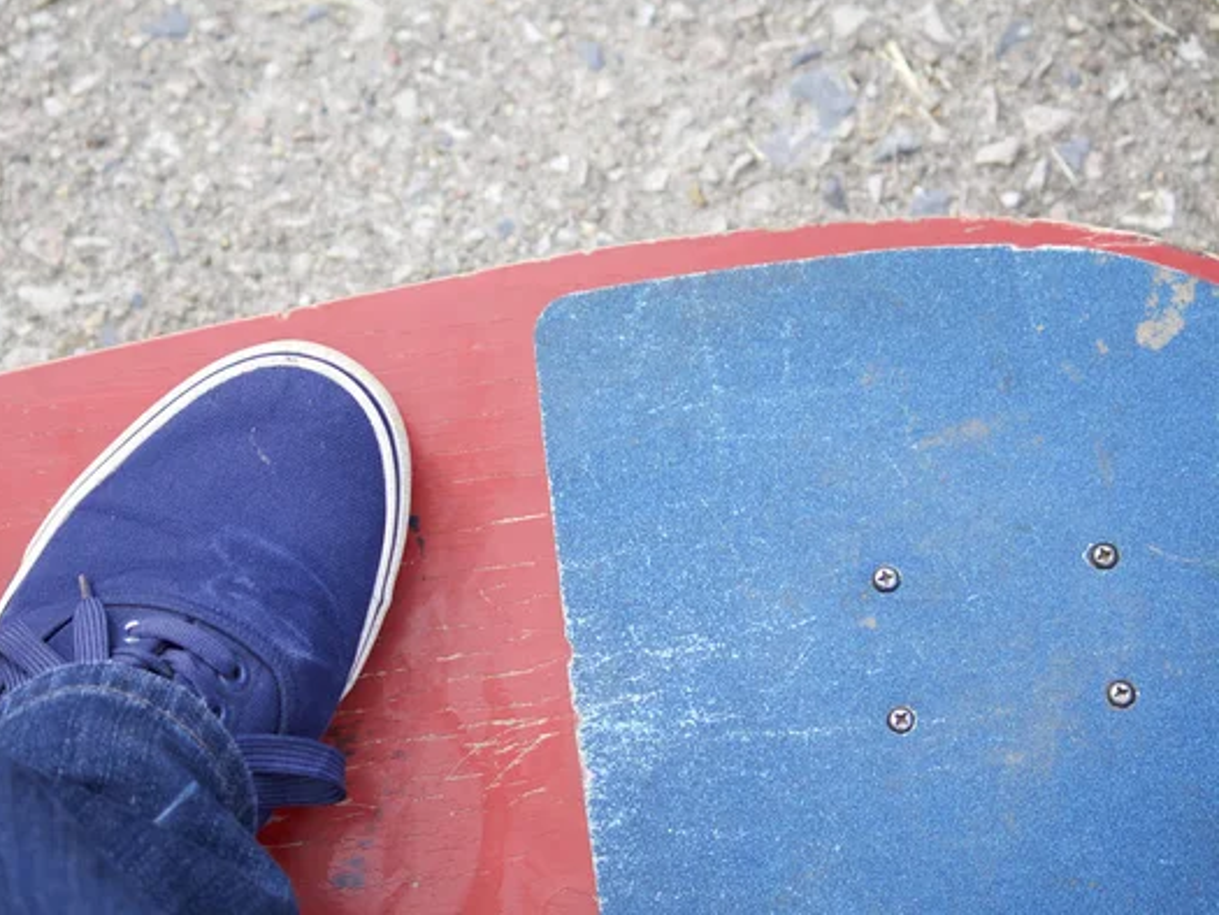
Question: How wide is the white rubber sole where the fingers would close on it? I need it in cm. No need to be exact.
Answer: 10 cm

